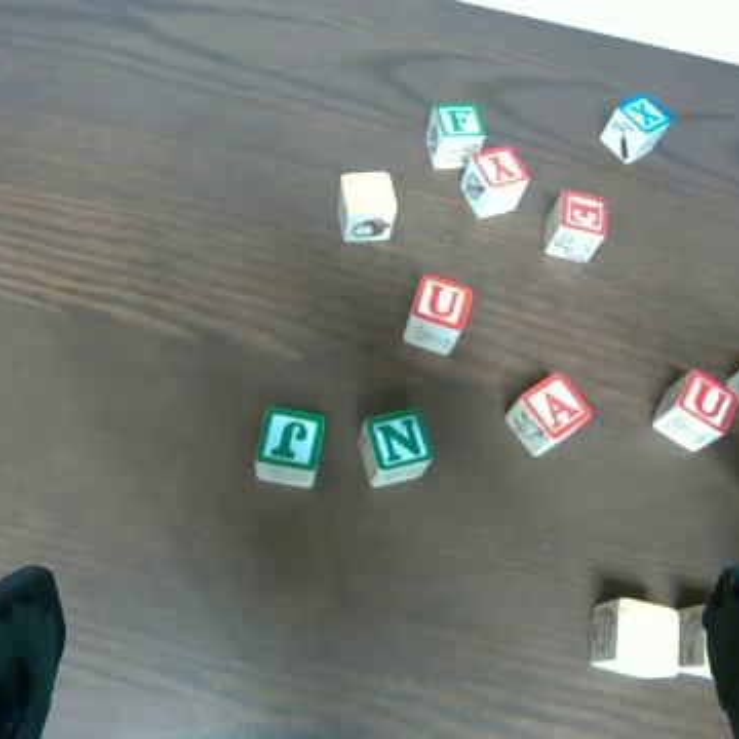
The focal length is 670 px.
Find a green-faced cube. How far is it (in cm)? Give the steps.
Position in the image: (288, 450)
Endpoints: (283, 484), (295, 411)
Apparent span = √((295 − 283)² + (484 − 411)²) = 74 px
Physical span ≈ 3.8 cm
Distance = focal length × physical span / apparent span = 670 × 3.8 / 74 = 34.4 cm
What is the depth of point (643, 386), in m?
0.405
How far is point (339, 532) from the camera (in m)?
0.342
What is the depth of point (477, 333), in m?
0.405
